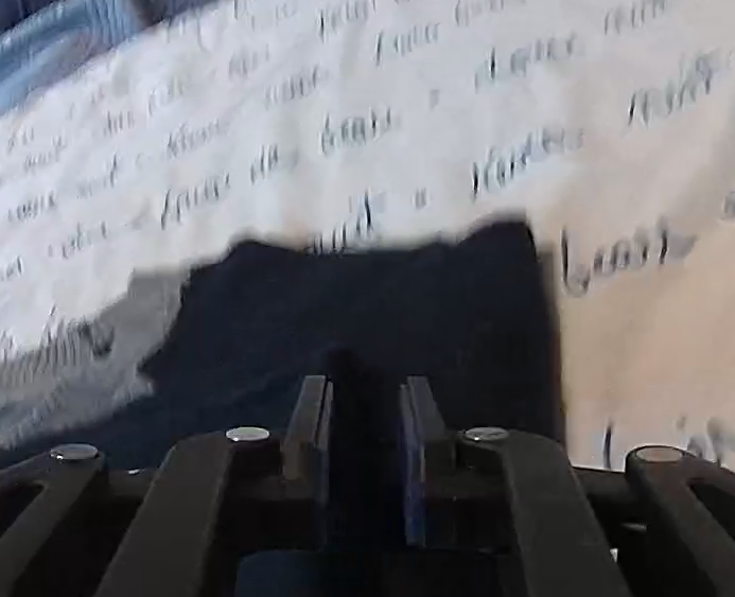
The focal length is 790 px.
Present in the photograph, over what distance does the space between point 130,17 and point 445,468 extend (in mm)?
881

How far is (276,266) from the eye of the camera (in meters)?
0.266

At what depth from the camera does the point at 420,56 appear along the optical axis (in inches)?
13.67

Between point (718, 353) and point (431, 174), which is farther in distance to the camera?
point (431, 174)

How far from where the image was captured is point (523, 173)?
0.825ft

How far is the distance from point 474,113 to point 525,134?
1.25 inches

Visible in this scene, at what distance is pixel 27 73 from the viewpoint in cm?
84.4

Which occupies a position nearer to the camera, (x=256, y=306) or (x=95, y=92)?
(x=256, y=306)

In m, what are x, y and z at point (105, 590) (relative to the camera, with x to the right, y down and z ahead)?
(-0.023, 0.026, 0.064)

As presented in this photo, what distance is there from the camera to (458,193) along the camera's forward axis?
262mm

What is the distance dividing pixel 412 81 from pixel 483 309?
0.537 feet

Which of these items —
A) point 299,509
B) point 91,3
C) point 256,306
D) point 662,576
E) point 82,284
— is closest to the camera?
point 662,576

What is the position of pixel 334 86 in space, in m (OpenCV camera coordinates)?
(-0.016, -0.099, 0.362)

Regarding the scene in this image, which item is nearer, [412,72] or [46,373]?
[46,373]

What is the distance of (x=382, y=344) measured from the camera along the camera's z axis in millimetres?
205

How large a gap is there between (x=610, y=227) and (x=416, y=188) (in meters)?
0.081

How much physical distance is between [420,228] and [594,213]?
0.060 meters

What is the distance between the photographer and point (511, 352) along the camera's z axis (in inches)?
7.41

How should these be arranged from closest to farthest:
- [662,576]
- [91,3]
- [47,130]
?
[662,576] → [47,130] → [91,3]

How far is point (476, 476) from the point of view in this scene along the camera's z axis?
9.7 centimetres

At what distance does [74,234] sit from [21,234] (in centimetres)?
5.7

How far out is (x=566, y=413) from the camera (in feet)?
0.589

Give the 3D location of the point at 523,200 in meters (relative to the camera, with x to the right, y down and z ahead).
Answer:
(0.048, -0.030, 0.241)
